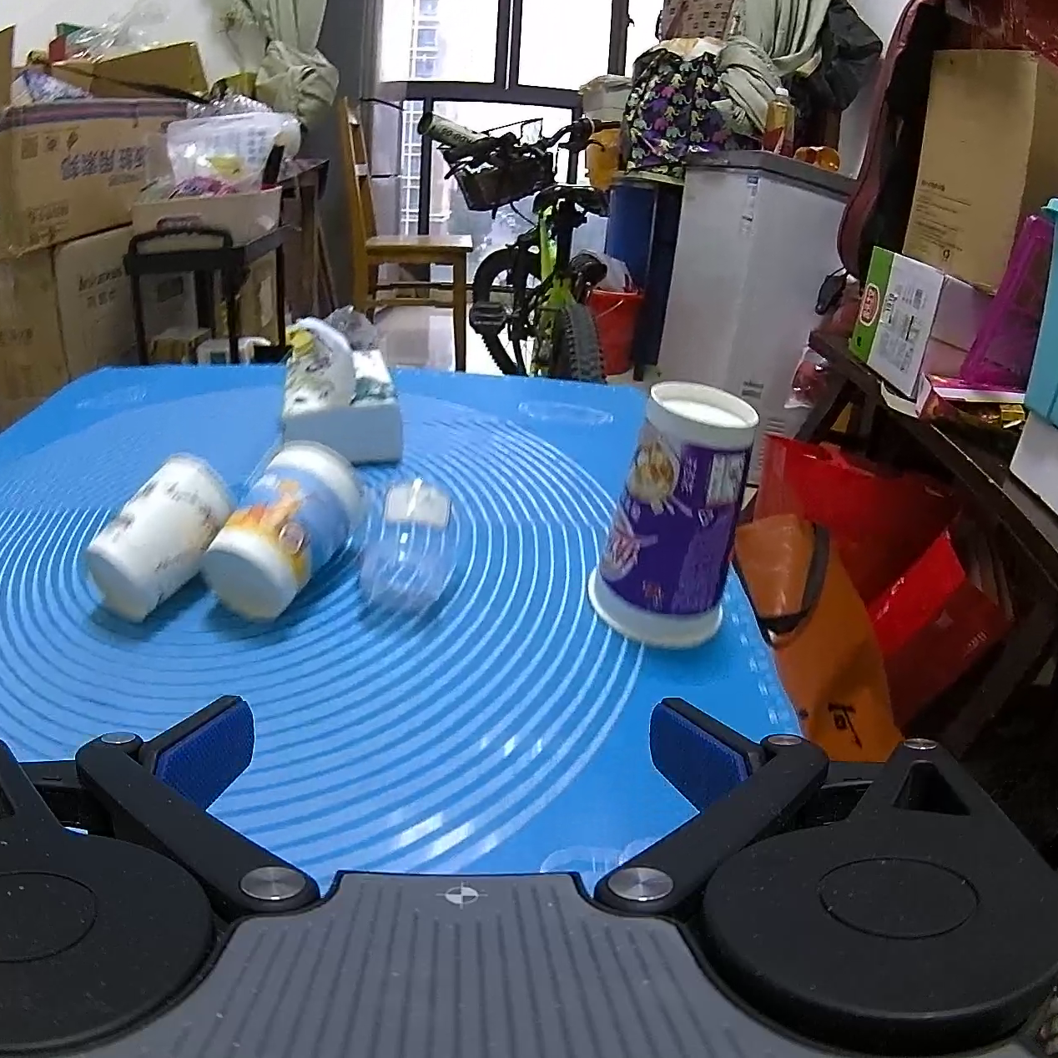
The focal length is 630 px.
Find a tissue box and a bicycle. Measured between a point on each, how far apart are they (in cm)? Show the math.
Tissue box: pixel (363, 430), depth ≈ 45.9 cm
Bicycle: pixel (539, 294), depth ≈ 108.5 cm
Offset across the image ≈ 45.6 cm
Depth offset = 108.5 - 45.9 = 62.6 cm
Total distance = sqrt(offset across the image^2 + depth offset^2) = sqrt(45.6^2 + 62.6^2) = 77.4 cm
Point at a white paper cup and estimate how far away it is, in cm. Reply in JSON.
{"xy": [145, 555], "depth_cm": 29.7}
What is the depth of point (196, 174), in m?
0.76
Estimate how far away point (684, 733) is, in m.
0.12
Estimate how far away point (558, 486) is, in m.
0.46
